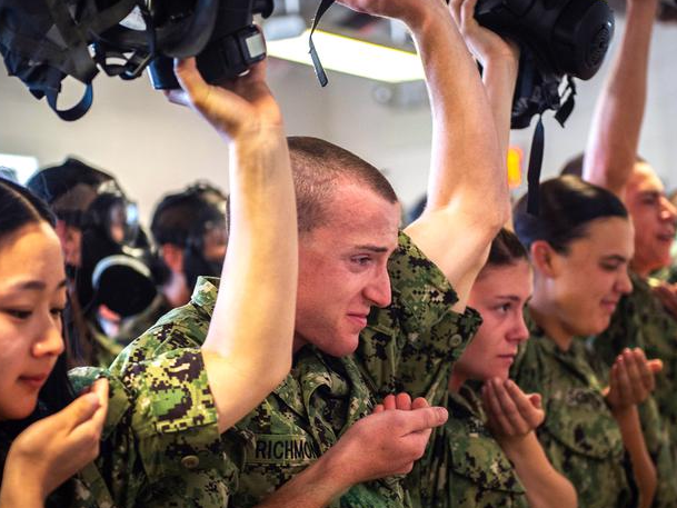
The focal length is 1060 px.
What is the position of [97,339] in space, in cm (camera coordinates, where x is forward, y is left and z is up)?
(242, 55, -19)

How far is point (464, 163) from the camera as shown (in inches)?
66.4

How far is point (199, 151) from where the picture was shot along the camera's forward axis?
148 inches

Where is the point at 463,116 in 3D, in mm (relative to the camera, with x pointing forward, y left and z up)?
(1677, -198, 219)

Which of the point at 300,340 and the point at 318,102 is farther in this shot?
the point at 318,102

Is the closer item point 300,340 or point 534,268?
point 300,340

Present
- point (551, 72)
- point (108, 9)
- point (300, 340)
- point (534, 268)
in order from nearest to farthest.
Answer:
point (108, 9)
point (300, 340)
point (551, 72)
point (534, 268)

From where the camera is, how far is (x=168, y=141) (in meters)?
3.82

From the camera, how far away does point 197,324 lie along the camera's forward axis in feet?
4.56

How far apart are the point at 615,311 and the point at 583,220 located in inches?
15.6

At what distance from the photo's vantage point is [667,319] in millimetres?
2573

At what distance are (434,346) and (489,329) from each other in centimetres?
26

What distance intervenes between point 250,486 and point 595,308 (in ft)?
3.60

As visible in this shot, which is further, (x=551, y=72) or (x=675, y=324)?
(x=675, y=324)

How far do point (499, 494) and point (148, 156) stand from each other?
257 cm

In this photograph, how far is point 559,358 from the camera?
7.11ft

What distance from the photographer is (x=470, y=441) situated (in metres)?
1.75

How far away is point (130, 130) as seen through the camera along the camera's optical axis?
381 centimetres

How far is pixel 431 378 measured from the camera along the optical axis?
1.67m

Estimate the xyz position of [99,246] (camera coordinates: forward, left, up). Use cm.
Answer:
(227, 51, 2)

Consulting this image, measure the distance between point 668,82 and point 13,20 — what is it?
5389 mm

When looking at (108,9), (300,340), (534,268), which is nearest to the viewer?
(108,9)

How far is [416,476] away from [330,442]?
337 millimetres
